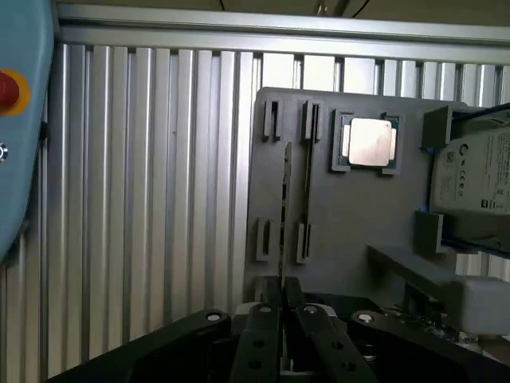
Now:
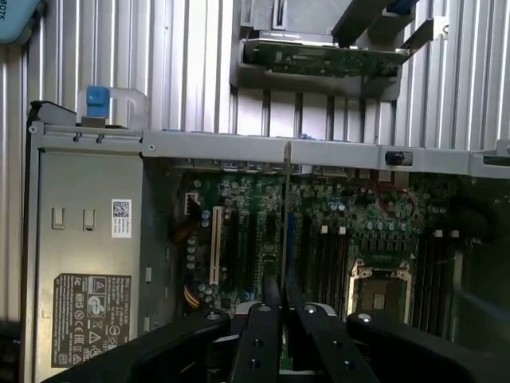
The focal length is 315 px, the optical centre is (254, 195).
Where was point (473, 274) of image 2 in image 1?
out of view
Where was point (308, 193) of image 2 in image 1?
out of view
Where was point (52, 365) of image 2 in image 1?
out of view
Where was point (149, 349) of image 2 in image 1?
on the gripper
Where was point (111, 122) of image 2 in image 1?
out of view
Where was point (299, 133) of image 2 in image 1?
hidden
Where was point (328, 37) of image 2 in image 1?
hidden
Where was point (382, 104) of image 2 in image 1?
hidden
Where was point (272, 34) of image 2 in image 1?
hidden
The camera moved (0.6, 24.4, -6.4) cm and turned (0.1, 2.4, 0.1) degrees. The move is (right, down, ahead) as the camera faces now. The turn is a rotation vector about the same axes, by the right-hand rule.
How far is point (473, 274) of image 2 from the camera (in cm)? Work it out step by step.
Match in image 1: out of view, so can't triangulate
Depth: about 35.6 cm
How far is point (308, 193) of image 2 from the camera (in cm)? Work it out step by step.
Match in image 1: out of view, so can't triangulate
Depth: about 36.4 cm
